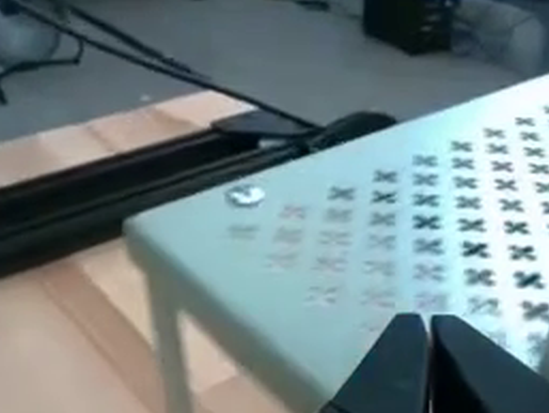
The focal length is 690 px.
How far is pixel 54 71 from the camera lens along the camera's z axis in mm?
3221

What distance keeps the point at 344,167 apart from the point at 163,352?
7.1 centimetres

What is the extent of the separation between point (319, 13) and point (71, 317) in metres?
3.772

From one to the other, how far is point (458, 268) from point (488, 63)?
3294mm

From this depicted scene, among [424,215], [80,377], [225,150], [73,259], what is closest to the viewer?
[424,215]

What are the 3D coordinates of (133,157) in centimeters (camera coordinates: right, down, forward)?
(-9.8, -3.4, 51.6)

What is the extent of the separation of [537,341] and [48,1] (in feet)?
11.341

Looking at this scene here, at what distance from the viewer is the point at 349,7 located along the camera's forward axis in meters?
4.086

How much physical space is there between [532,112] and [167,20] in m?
3.825

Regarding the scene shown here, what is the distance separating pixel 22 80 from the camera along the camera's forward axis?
3.120 meters

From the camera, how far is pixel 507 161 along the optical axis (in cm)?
19.9

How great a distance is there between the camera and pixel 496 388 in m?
0.076

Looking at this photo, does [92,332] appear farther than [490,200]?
Yes

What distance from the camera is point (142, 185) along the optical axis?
1.612ft

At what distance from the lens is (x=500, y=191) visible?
0.184 meters

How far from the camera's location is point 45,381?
34.8 cm

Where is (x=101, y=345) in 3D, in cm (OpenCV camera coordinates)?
(-8.7, 7.2, 36.9)

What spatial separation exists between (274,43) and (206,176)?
3.114 m

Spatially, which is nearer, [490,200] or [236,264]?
[236,264]

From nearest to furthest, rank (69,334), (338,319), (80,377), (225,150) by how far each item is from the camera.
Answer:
(338,319)
(80,377)
(69,334)
(225,150)

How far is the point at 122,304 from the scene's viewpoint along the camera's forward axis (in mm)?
396

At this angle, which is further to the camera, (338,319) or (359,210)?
(359,210)

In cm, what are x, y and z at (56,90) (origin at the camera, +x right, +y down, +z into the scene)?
(-87.5, -46.8, 301.5)
